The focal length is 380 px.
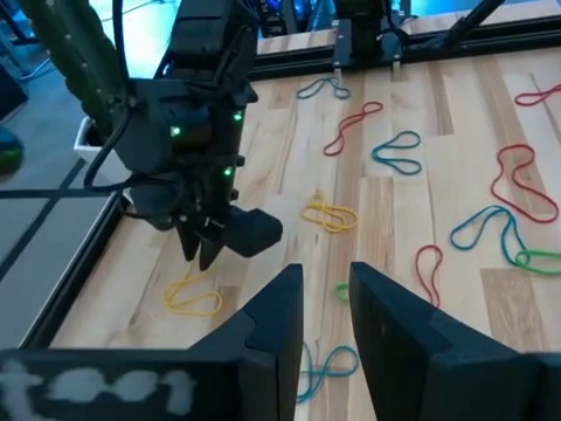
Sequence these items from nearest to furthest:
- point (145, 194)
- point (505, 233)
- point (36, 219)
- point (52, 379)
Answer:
point (52, 379), point (145, 194), point (505, 233), point (36, 219)

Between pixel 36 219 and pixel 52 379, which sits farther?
pixel 36 219

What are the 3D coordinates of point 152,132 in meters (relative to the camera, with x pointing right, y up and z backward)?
(-0.101, 0.062, -0.304)

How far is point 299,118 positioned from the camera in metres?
0.651

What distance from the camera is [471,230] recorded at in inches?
16.71

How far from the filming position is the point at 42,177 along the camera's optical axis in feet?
7.483

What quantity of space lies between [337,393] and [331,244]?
171 mm

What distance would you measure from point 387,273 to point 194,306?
22.5cm

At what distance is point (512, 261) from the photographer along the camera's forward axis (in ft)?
1.272

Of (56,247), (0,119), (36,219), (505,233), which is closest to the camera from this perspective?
(505,233)

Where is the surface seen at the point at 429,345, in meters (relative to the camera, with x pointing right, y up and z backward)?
(0.024, -0.022, -0.060)

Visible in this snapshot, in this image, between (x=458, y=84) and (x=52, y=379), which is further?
(x=458, y=84)

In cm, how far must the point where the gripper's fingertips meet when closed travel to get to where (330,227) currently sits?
37.2

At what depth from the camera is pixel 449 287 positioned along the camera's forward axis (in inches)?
15.23

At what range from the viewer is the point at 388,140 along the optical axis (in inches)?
21.99

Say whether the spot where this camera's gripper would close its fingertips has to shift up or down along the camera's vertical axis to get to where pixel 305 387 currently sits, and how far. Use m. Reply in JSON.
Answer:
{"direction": "down", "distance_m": 0.147}

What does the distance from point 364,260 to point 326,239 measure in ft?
0.182

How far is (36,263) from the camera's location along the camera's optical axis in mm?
1793

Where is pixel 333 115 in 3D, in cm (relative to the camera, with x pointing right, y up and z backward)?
(9.0, 16.0, -63.4)

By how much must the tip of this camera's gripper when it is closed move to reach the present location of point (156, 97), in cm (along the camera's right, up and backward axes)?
(-11.2, 10.9, -19.4)

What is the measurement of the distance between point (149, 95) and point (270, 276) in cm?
24.3

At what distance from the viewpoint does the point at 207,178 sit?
35.8 centimetres

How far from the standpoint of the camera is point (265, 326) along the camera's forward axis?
0.224ft

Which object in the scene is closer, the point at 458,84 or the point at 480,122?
the point at 480,122

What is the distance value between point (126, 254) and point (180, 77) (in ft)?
0.943

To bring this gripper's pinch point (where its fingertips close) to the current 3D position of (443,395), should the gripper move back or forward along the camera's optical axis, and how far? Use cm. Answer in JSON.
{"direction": "back", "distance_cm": 5.5}

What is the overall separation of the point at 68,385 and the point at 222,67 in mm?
325
